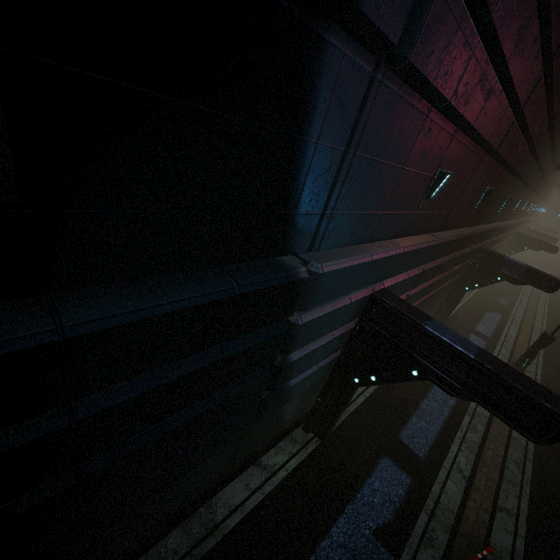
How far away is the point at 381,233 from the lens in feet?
17.2

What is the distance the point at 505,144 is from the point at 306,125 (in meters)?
7.38

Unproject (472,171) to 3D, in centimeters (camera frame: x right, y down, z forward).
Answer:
(491, -276, 716)

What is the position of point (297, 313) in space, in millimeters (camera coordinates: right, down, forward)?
(287, 538, 4473)

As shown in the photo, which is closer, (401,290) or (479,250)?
(401,290)

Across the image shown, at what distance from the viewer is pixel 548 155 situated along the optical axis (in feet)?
45.6

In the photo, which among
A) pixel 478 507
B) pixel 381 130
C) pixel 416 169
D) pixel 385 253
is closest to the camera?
pixel 381 130

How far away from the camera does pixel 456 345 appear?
510 cm

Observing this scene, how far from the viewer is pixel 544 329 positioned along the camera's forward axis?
20.8 meters

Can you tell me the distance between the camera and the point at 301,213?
10.8 ft

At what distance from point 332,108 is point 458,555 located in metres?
9.82

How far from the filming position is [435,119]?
4305 millimetres

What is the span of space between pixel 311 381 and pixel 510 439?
9429 millimetres

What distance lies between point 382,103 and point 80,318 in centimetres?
369

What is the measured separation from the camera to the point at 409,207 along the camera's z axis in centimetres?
551

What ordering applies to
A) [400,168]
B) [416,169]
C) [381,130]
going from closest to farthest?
[381,130] < [400,168] < [416,169]

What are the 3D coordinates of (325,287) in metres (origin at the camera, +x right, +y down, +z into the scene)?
(0.71, 0.11, 4.32)

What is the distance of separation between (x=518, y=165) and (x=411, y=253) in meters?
7.20

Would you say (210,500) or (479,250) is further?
(479,250)

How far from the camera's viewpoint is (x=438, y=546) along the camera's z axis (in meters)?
6.73

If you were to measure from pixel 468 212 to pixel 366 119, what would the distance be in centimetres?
821

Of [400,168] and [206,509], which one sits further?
[206,509]

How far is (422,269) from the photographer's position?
8398 millimetres
